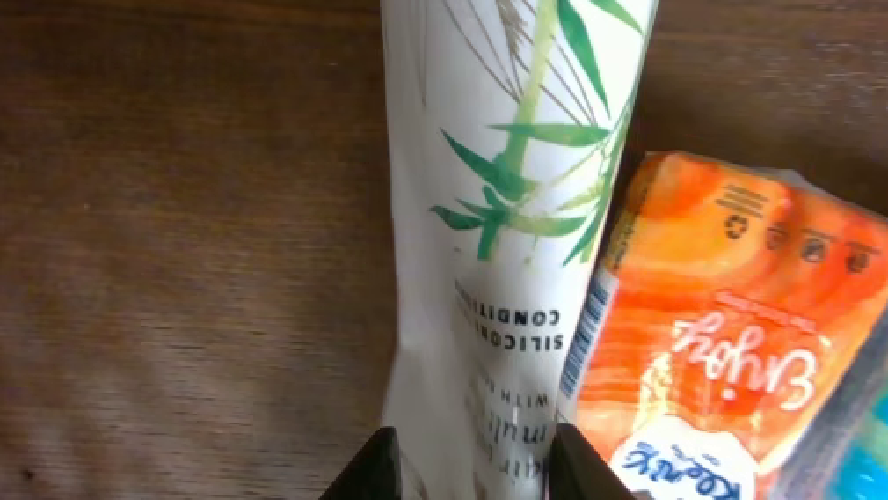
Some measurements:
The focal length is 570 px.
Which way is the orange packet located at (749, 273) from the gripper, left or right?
Confirmed: right.
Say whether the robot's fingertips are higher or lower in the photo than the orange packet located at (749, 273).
The robot's fingertips are lower in the photo.
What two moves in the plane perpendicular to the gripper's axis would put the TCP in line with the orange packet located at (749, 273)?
The gripper should go 51 mm right and 22 mm up.
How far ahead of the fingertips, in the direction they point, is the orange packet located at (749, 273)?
I'd say 23 mm.
